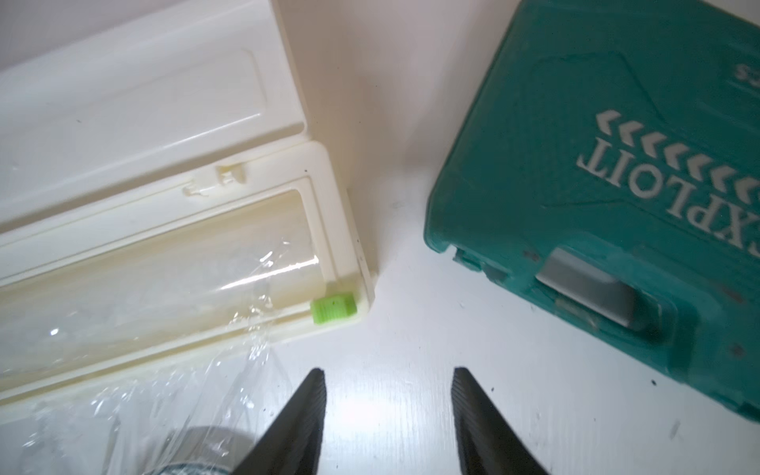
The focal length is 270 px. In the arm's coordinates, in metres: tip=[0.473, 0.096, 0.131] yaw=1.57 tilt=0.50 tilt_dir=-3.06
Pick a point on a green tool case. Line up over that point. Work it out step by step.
Green tool case: at (595, 196)
Going straight down, the gripper lands at: (391, 308)
Error right in the image ≈ 0.119 m
Error up in the image ≈ 0.074 m
Image right, in the arm's axes = (cos(yaw), sin(yaw)) = (cos(1.57), sin(1.57)) = (0.001, 1.000)
Image up, in the arm's axes = (-sin(yaw), cos(yaw)) = (-1.000, 0.001)
Move = error right × image right + error up × image up = 0.119 × (0.001, 1.000) + 0.074 × (-1.000, 0.001) = (-0.074, 0.119) m
New position = tip + move = (0.473, 0.096) + (-0.074, 0.119) = (0.399, 0.215) m
Distance to move = √((-0.074)² + 0.119²) = 0.140 m
Lined up before moving (within 0.02 m)? 0.140 ≥ 0.02, so no
